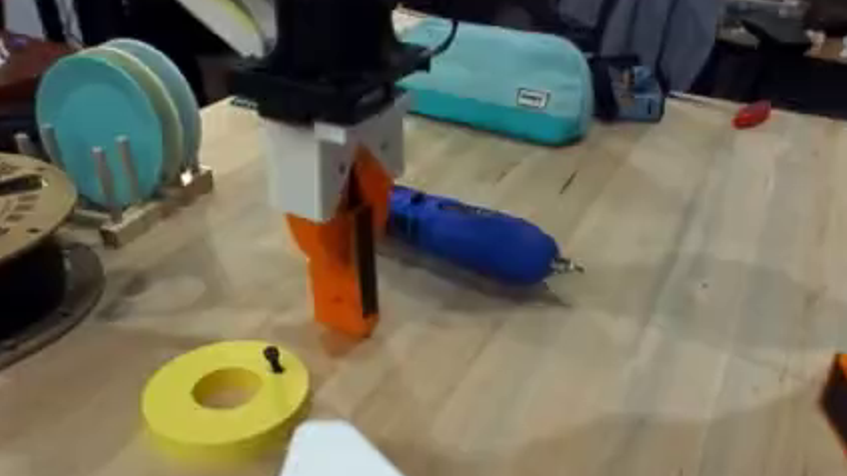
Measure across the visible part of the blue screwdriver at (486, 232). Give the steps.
True span ≈ 4.6 cm
Opposite edges: (473, 271), (494, 210)
Apparent span = √((494 − 473)² + (271 − 210)²) = 65 px
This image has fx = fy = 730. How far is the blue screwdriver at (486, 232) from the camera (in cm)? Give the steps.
Depth = focal length × true span ÷ apparent span = 730 × 4.6 ÷ 65 = 51.7 cm
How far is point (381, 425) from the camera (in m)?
0.41
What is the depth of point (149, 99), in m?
0.54
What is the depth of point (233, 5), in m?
0.37
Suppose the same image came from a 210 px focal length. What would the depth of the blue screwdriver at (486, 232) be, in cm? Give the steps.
Depth = focal length × true span ÷ apparent span = 210 × 4.6 ÷ 65 = 14.9 cm
